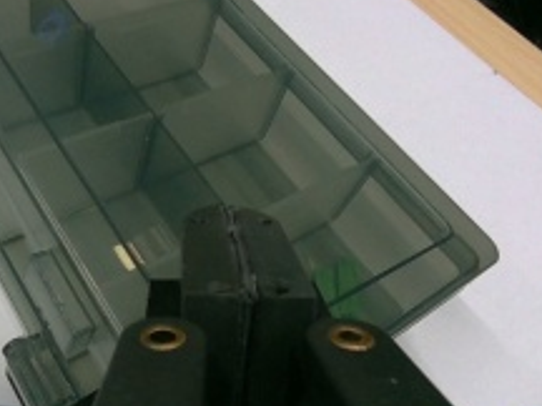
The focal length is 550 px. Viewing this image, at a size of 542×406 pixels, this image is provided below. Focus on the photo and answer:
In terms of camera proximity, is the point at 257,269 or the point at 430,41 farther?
the point at 430,41

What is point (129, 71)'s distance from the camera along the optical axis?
0.228 m

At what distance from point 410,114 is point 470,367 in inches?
5.26

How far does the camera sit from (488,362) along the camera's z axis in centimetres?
21.7

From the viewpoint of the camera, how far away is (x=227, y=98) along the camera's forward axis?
200 millimetres

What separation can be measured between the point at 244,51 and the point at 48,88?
0.082 meters

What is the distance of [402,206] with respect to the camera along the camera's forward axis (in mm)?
201

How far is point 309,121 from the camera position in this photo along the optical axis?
0.718 feet

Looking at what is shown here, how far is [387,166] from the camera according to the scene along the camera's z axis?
199 millimetres

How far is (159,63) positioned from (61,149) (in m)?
0.090

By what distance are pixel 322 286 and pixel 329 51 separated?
0.152 m

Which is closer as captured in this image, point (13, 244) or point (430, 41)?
point (13, 244)

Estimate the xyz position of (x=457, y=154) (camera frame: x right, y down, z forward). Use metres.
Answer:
(0.090, -0.024, 0.287)

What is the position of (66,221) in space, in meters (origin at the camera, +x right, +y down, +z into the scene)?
(-0.074, 0.007, 0.188)

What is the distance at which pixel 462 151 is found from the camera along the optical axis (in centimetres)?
28.9

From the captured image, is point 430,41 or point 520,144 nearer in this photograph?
point 520,144

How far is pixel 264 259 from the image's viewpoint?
0.090m

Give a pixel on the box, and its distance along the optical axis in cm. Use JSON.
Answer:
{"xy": [151, 109], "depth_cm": 17.9}
